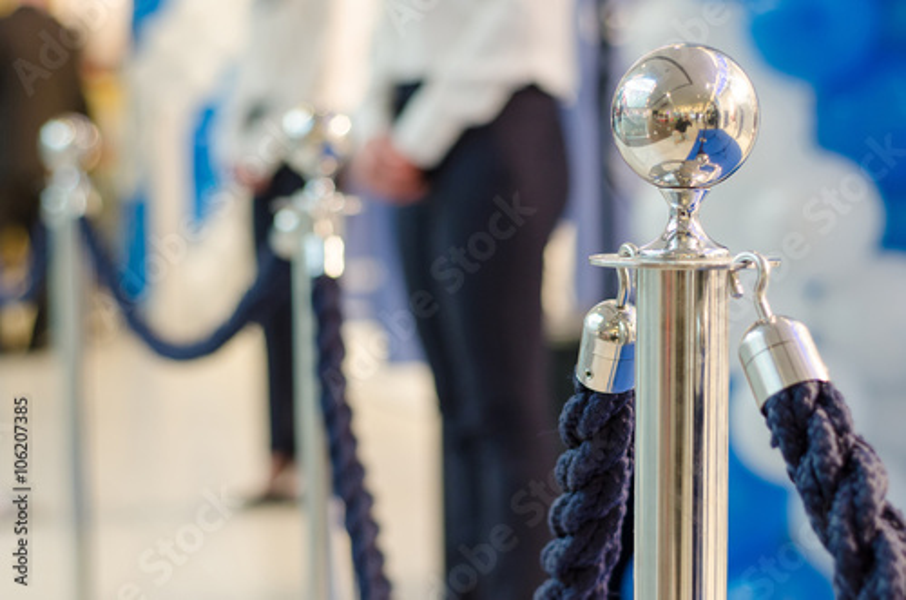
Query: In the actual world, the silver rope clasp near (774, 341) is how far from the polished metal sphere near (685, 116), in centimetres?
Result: 16.7 cm
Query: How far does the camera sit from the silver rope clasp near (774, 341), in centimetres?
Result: 120.2 cm
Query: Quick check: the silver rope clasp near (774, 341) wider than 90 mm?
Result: no
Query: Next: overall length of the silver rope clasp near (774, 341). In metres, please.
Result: 0.098 m
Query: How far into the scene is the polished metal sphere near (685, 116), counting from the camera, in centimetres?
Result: 120.1 cm
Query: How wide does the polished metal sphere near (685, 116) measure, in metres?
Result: 0.102 m
